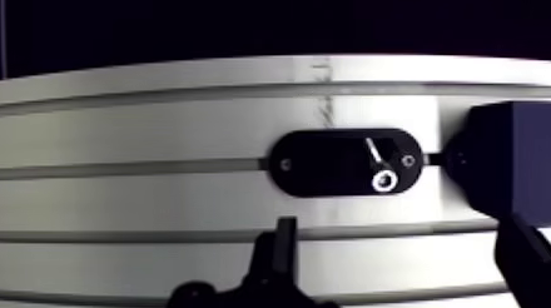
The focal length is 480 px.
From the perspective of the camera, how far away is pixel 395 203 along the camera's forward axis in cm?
32.7

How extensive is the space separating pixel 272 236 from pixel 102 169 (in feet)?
0.73

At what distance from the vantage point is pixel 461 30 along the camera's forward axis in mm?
327

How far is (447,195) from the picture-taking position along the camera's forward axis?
326mm

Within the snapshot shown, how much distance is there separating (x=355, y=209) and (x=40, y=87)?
0.25m

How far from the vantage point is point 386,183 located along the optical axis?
0.32m

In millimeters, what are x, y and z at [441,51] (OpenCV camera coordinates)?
(118, -75, 326)

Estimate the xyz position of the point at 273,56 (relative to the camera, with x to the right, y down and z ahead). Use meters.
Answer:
(-0.002, -0.067, 0.327)

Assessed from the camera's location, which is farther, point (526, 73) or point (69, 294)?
point (69, 294)

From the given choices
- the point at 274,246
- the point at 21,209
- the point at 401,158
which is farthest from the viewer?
the point at 21,209

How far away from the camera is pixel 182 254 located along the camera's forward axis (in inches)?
13.17

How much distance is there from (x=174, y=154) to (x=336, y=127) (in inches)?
4.47

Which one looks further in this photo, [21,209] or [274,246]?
[21,209]

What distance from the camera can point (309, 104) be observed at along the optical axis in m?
0.33

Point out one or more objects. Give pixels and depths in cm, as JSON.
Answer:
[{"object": "black oval holder", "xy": [345, 162], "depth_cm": 31.7}, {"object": "dark blue cube", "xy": [542, 160], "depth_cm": 25.4}, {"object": "silver bolt", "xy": [385, 173], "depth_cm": 31.4}]

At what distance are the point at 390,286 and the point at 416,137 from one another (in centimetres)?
10.9

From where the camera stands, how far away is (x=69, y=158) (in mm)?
335

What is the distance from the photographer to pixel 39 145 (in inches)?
13.22
